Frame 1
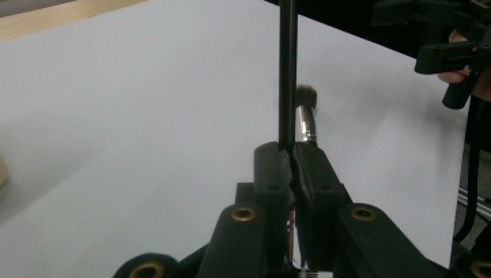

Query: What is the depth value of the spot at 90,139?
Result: 26.4 centimeters.
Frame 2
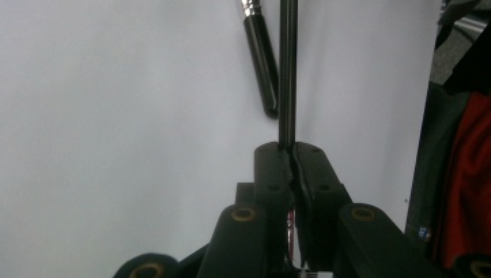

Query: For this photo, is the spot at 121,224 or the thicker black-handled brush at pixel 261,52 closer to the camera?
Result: The spot at 121,224.
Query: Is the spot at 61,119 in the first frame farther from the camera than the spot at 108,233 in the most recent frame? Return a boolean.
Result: True
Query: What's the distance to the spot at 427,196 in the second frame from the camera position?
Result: 26.8 centimeters.
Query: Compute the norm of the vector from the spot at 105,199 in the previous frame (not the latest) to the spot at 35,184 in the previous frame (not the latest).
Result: 5.3 centimeters.
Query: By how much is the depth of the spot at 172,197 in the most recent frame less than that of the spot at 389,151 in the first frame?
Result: 11.8 centimeters.
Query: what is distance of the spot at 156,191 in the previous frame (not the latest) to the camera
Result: 23.5 centimeters.
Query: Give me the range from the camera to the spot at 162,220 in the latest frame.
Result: 18.2 centimeters.
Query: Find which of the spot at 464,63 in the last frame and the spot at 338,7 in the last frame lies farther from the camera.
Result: The spot at 464,63 in the last frame.
